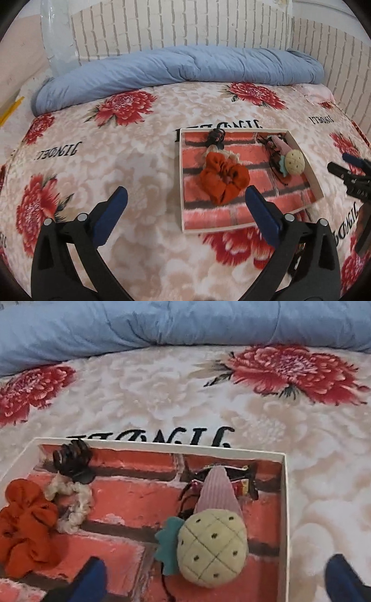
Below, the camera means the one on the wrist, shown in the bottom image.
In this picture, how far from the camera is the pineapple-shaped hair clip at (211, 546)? 0.213 meters
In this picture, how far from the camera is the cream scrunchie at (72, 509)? 0.316 meters
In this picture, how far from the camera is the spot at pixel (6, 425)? 0.499 meters
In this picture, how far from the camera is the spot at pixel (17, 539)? 0.250 meters
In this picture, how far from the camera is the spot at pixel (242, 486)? 0.305 meters
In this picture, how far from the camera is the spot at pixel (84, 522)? 0.303 meters
